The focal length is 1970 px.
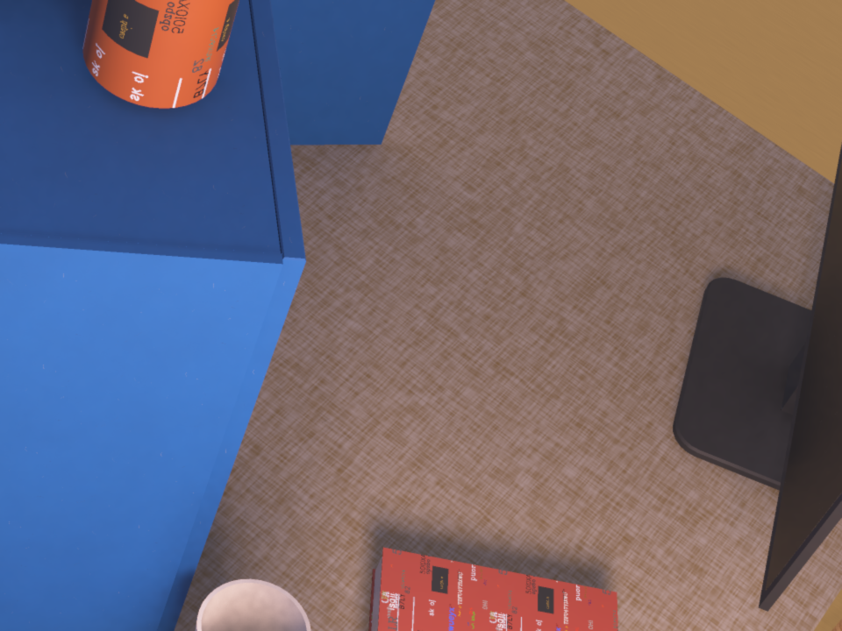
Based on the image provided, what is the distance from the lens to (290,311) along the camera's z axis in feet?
5.533

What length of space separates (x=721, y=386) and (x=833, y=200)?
0.225 m

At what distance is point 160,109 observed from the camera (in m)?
1.185

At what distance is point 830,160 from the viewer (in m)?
3.176

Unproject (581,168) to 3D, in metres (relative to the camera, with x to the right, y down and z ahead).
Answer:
(0.155, -0.141, 1.901)

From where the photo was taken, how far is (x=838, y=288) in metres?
1.682

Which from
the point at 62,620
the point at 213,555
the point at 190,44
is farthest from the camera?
the point at 213,555

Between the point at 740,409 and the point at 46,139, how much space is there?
0.803 metres

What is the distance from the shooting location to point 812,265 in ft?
6.247

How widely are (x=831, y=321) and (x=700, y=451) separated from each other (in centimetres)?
16.0

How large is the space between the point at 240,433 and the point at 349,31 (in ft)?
1.800

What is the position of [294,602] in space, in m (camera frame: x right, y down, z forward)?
(-0.088, 0.199, 1.371)

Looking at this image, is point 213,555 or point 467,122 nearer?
point 213,555

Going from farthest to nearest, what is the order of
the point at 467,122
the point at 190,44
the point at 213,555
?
the point at 467,122, the point at 213,555, the point at 190,44

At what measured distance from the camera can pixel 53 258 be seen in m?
1.101

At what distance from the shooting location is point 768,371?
178.5cm

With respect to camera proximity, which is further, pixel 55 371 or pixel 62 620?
pixel 62 620

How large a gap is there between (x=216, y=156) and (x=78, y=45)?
0.114m

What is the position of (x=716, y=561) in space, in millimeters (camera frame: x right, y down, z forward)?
(246, 205, 1643)

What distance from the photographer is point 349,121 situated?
1.803m

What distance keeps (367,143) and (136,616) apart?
58.0 cm

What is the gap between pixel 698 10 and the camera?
10.923ft

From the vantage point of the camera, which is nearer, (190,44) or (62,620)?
(190,44)
